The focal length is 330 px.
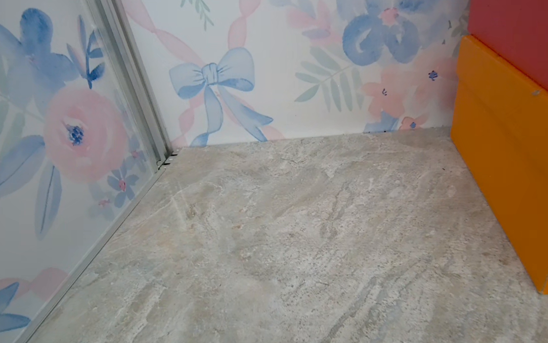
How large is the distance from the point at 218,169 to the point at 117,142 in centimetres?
16.3

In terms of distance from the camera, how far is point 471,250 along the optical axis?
0.898 feet

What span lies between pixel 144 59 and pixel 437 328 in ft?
1.723

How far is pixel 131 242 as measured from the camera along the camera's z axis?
1.214 feet

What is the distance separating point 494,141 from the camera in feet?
0.995

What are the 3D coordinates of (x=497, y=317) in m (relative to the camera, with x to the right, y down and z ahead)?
(0.158, 0.097, 0.220)

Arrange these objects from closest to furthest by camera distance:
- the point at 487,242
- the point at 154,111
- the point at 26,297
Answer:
the point at 487,242 → the point at 26,297 → the point at 154,111

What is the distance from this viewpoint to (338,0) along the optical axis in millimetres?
454

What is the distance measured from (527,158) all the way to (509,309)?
105 mm

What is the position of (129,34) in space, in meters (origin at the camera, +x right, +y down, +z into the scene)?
(-0.218, -0.191, 0.521)

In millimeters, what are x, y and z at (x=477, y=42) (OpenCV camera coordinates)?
(212, -124, 347)

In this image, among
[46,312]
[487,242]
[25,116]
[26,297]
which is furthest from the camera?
[25,116]

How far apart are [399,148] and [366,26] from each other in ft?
0.537

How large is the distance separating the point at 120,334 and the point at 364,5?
0.454m

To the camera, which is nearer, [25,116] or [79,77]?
[25,116]

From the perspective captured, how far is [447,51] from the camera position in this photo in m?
0.456

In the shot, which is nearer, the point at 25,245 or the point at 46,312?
the point at 46,312

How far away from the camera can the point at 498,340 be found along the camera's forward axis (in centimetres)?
20.7

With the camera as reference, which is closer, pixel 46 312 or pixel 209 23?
pixel 46 312

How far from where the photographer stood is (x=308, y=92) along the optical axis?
51.6 centimetres

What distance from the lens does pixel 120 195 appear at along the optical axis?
503mm

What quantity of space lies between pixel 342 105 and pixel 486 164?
0.768 feet

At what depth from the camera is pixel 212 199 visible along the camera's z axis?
0.415 meters
